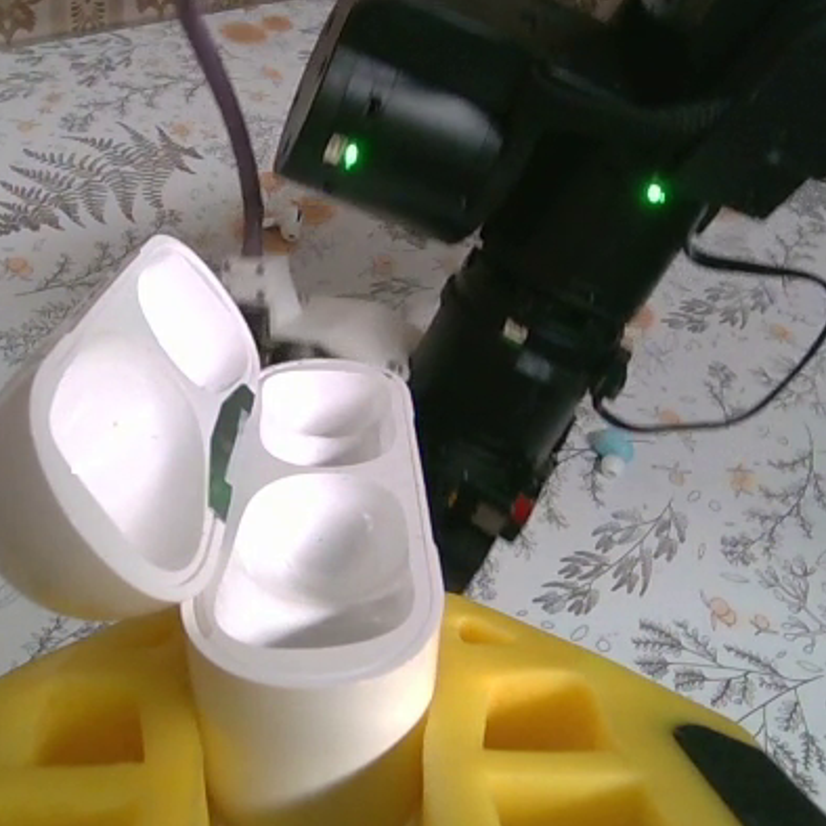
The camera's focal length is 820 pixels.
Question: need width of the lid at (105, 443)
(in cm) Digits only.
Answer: 2.1

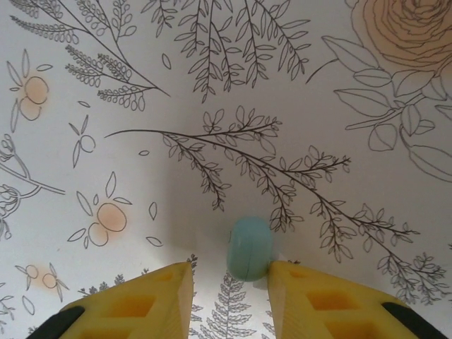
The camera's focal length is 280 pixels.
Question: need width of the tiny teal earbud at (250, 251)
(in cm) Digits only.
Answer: 1.5

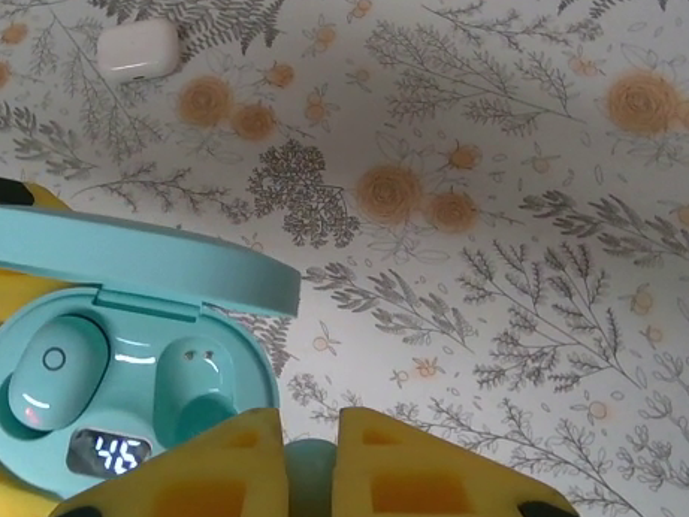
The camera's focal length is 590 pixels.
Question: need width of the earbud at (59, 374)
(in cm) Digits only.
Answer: 1.4

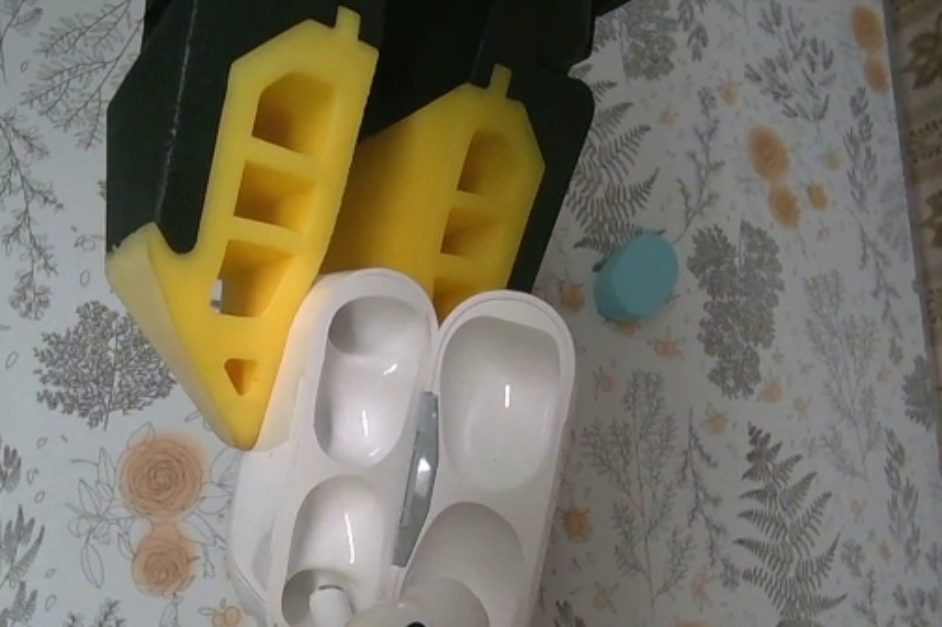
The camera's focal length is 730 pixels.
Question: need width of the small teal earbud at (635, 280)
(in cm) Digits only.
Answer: 6.1

